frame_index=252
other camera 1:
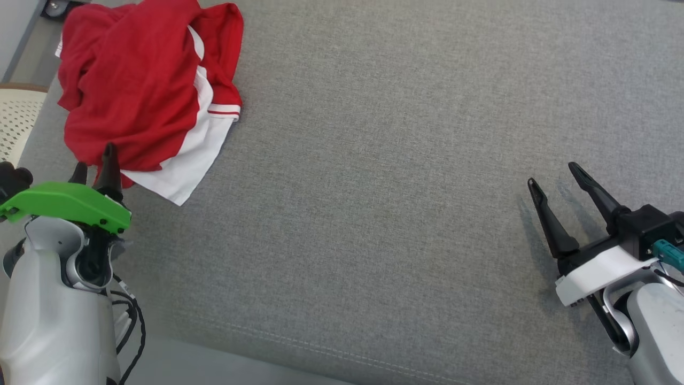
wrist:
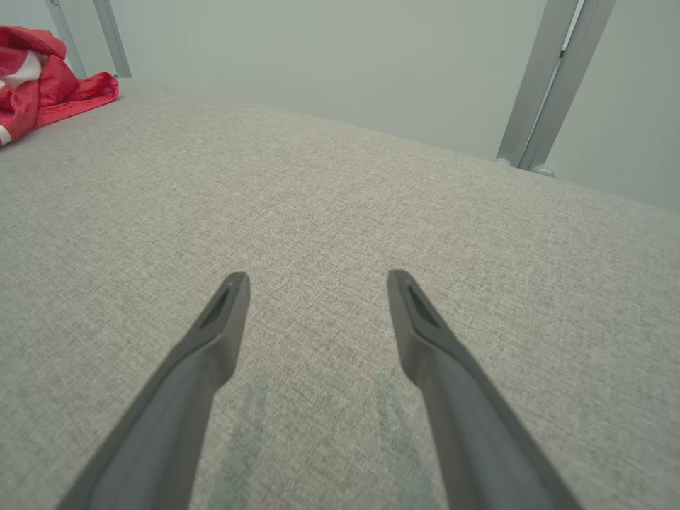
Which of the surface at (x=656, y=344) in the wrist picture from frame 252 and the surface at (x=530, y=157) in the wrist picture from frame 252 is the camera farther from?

the surface at (x=530, y=157) in the wrist picture from frame 252

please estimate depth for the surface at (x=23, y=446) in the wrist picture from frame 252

approximately 10.5 cm

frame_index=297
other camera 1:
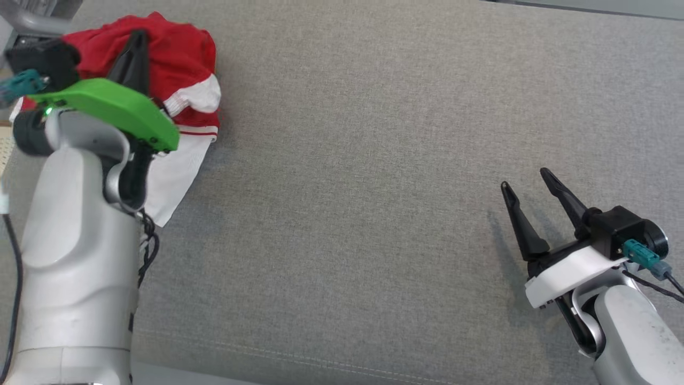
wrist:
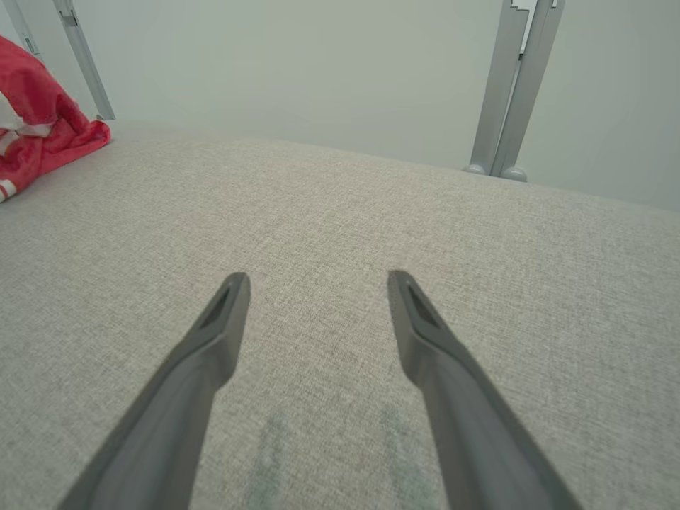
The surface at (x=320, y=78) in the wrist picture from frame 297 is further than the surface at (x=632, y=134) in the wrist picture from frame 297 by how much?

approximately 9.5 cm

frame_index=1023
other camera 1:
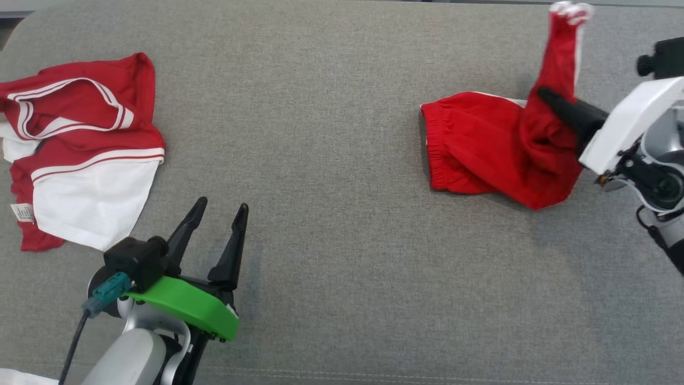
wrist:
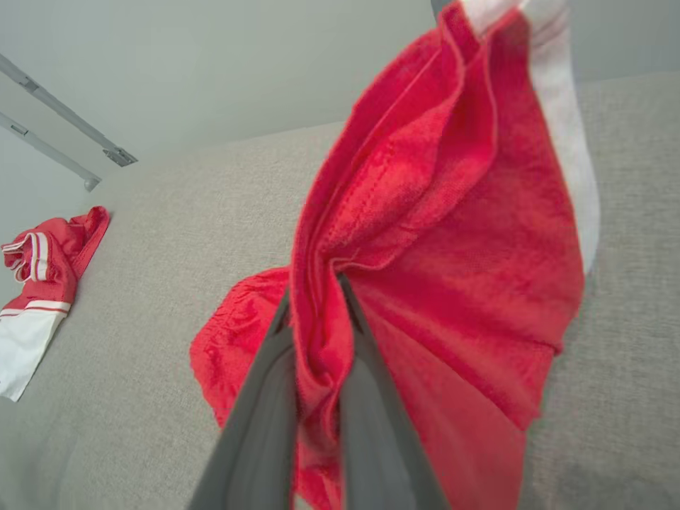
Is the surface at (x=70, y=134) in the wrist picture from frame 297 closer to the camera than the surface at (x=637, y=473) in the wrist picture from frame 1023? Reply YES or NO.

NO

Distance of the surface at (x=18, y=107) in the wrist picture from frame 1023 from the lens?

approximately 71.3 cm

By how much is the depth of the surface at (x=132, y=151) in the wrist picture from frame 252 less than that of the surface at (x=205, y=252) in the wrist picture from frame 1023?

5.0 cm

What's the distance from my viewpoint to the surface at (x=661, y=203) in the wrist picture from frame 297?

approximately 52.5 cm

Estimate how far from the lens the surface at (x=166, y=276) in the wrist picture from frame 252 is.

approximately 16.2 cm

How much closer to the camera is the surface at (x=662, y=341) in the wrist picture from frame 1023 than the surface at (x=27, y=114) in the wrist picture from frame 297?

9.9 cm

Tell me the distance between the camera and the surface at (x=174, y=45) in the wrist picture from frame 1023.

approximately 56.0 cm

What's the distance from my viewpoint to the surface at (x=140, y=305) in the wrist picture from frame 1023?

approximately 31.9 cm

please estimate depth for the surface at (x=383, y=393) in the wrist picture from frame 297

approximately 14.5 cm

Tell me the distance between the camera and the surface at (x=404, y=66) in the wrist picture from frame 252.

approximately 53.2 cm

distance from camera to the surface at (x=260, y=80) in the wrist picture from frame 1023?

approximately 59.8 cm

